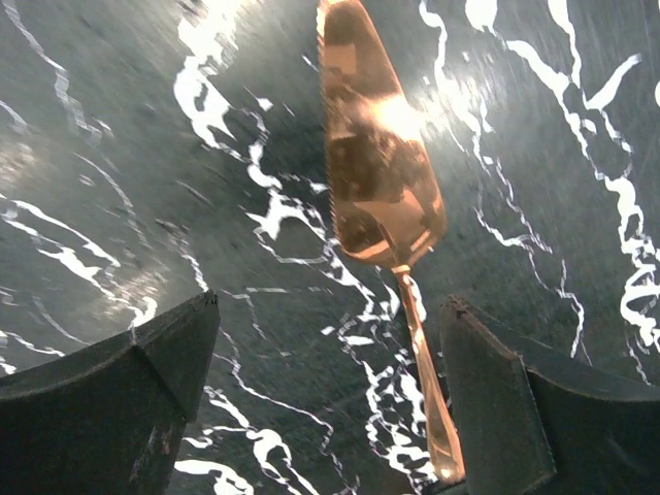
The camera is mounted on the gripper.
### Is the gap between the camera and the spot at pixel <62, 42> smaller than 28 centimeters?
Yes

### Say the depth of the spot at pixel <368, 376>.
Around 23.5 centimeters

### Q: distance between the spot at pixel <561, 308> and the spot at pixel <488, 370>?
Around 14.9 centimeters

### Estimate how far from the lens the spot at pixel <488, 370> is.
Around 9.6 centimeters

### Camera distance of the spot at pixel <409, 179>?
Around 18.3 centimeters

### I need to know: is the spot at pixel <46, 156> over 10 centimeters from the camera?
Yes

